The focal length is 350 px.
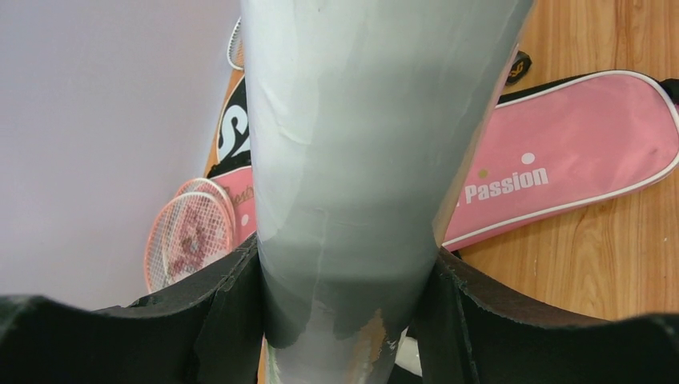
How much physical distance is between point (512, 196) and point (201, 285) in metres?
0.266

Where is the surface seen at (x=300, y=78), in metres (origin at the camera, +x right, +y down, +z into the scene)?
(-0.008, -0.021, 0.062)

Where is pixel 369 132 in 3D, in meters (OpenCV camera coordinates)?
(0.004, -0.012, 0.064)

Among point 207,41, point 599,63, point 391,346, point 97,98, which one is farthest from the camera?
point 207,41

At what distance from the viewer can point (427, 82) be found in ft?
0.191

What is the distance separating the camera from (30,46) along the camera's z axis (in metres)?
0.504

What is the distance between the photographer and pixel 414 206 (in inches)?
2.95

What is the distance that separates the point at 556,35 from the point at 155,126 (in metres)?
0.631

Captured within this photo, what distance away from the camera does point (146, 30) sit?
619mm

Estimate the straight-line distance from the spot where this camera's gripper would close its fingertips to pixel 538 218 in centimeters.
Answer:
19.8

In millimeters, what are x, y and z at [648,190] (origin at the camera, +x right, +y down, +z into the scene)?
(221, -4, 250)

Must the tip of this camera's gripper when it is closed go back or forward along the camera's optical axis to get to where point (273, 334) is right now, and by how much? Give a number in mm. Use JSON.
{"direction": "back", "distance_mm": 33}

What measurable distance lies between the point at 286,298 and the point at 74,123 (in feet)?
2.044

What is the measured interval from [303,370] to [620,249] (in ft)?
0.835

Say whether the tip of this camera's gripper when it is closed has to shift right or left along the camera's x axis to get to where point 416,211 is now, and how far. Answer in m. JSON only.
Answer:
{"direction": "right", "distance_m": 0.017}

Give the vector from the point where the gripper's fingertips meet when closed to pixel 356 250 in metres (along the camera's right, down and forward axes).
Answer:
(0.004, -0.005, -0.068)

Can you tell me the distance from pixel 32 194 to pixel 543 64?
68.5 centimetres

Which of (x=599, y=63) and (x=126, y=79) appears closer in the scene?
(x=599, y=63)

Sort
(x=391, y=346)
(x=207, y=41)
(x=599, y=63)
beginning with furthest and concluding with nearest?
(x=207, y=41), (x=599, y=63), (x=391, y=346)

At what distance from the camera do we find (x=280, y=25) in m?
0.059

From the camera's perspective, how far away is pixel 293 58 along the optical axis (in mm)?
61

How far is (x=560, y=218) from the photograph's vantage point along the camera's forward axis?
280 millimetres

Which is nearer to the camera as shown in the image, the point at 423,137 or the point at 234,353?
the point at 423,137

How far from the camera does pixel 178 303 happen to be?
7.1 cm

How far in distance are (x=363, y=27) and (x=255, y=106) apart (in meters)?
0.031

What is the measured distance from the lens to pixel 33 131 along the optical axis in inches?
19.90

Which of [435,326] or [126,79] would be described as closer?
[435,326]
